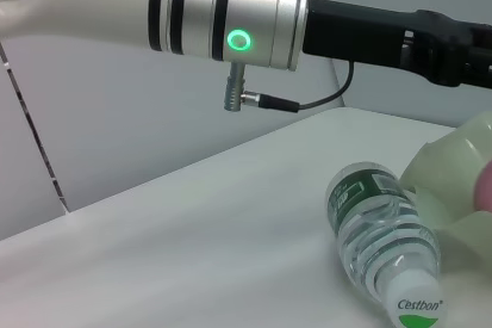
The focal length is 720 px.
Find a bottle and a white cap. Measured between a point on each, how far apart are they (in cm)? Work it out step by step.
Bottle: at (387, 249), depth ≈ 40.9 cm
White cap: at (413, 303), depth ≈ 37.7 cm
Offset in the image plane ≈ 2.6 cm
Depth offset = 40.9 - 37.7 = 3.2 cm
Total distance = √(offset in the image plane² + depth offset²) = √(2.6² + 3.2²) = 4.1 cm
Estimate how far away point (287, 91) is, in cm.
90.0
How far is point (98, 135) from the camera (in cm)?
81.9
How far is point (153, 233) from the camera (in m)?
0.67
